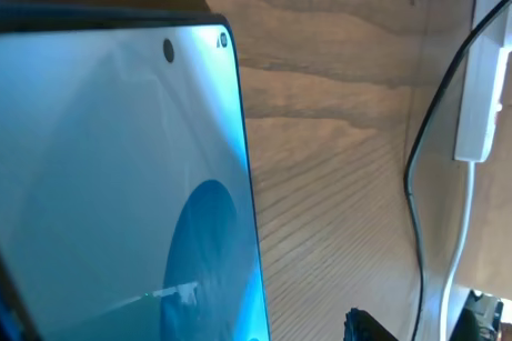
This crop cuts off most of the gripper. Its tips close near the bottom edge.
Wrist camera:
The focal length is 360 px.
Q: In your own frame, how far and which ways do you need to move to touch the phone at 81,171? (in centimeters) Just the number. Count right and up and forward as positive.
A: [-3.0, 5.0, -1.5]
